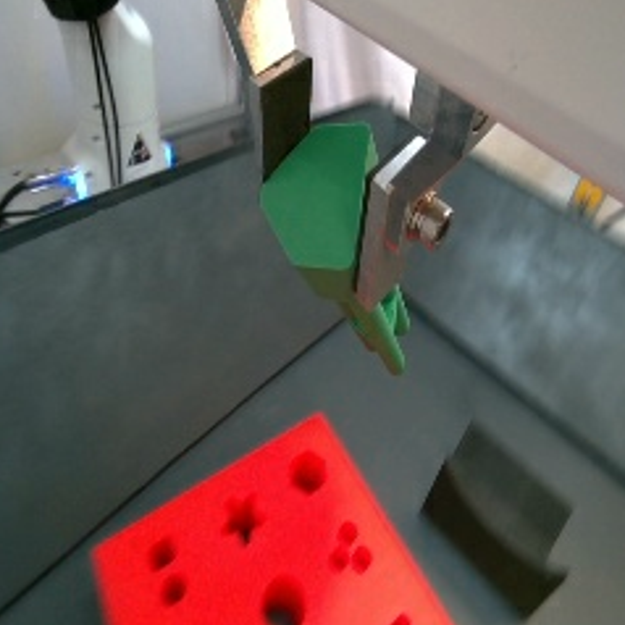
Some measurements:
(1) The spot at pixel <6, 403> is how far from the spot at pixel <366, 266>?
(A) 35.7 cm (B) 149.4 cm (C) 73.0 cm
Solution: (A)
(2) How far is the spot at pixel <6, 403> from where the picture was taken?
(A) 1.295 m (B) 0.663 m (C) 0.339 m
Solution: (C)
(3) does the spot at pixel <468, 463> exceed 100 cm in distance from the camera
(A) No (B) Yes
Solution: (A)
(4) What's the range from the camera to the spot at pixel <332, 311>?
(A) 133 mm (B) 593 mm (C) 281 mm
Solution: (B)
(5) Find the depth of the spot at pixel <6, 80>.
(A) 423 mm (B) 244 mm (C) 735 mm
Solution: (C)
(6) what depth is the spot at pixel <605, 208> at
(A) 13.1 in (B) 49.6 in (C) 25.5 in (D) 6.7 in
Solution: (C)
